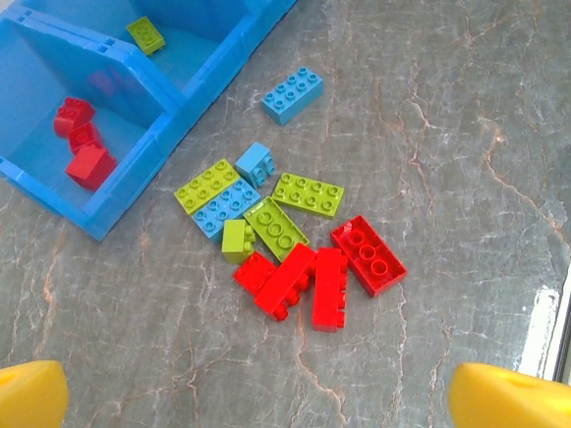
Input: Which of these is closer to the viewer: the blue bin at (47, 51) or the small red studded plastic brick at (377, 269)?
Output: The nearer one is the small red studded plastic brick.
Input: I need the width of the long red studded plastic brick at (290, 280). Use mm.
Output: It's about 29 millimetres across.
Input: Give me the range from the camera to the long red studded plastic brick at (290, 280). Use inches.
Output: Around 12.4 inches.
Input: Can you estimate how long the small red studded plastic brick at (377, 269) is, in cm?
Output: I'd put the small red studded plastic brick at (377, 269) at 6.6 centimetres.
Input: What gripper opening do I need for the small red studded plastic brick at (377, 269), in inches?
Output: Somewhere near 1.4 inches.
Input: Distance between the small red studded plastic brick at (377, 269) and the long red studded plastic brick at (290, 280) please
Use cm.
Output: My estimate is 7.4 centimetres.
